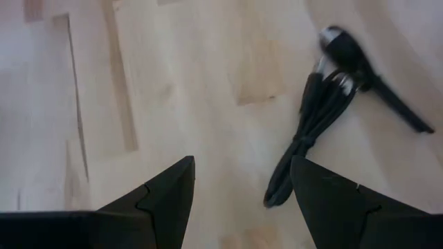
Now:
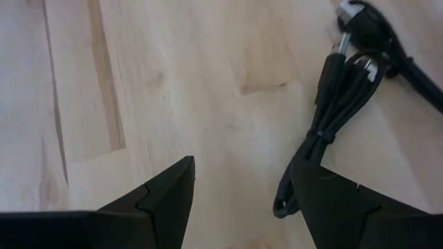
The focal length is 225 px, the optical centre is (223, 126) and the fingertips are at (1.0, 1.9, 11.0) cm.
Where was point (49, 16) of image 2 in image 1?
[73, 39]
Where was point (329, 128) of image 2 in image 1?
[310, 134]
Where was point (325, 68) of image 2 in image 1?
[308, 83]
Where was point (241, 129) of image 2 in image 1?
[237, 135]
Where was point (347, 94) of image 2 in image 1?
[326, 106]
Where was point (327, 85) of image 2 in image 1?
[310, 98]
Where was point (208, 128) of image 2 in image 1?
[208, 133]
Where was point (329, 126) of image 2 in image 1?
[310, 132]
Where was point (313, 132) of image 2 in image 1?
[298, 137]
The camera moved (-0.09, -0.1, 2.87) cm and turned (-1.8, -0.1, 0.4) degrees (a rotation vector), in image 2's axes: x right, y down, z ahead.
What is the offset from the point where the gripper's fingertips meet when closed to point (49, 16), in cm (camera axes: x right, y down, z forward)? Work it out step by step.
In image 1: (73, 39)
Lens distortion: small
Without the rotation = (73, 39) rotated by (1.8, 0.1, -0.4) degrees = (71, 32)
Parallax in x = 71 - 49 = 22 px
Pixels from centre = 71 - 223 = -152 px
Depth = (focal length * move right - pixels from centre * move ahead) / parallax = (225 * (-0.09) - (-152) * 2.87) / 22 = (-20.25 - (-436.24)) / 22 = 415.99 / 22 = 18.9 cm
Right of the camera ≈ -14.8 cm
Down from the camera ≈ -9.4 cm
Offset = (right, down, depth) - fingertips = (-14.8, -9.4, 18.9) - (1.0, 1.9, 11.0) = (-15.8, -11.3, 7.9) cm
Would the fingertips close on that exact spot? no
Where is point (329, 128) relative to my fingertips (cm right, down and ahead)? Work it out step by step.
In image 1: (310, 134)
Lens distortion: small
Without the rotation = (310, 134) rotated by (1.8, 0.1, -0.4) degrees = (310, 126)
Parallax in x = 310 - 329 = -19 px
Pixels from centre = 310 - 223 = 87 px
Depth = (focal length * move right - pixels from centre * move ahead) / parallax = (225 * (-0.09) - 87 * 2.87) / (-19) = (-20.25 - 249.69) / (-19) = -269.94 / (-19) = 14.2 cm
Right of the camera = (x - centre x) * depth / focal length = (329 - 223) * 14.2 / 225 = 6.7 cm
Down from the camera = (y - centre y) * depth / focal length = (128 - 126) * 14.2 / 225 = 0.1 cm
Offset = (right, down, depth) - fingertips = (6.7, 0.1, 14.2) - (1.0, 1.9, 11.0) = (5.7, -1.8, 3.2) cm
Would the fingertips close on that exact spot? no
